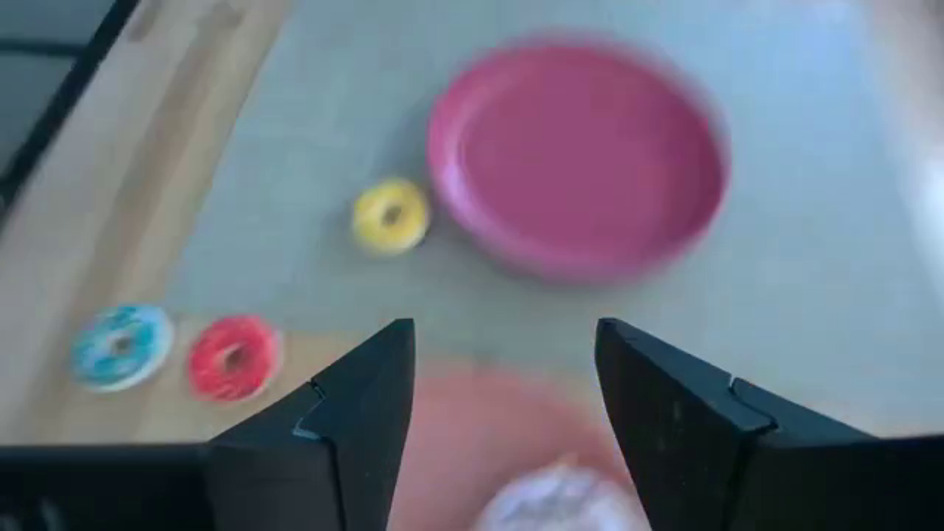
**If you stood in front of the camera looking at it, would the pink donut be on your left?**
no

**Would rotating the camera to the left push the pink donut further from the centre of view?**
no

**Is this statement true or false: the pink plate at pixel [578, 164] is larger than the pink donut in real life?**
true

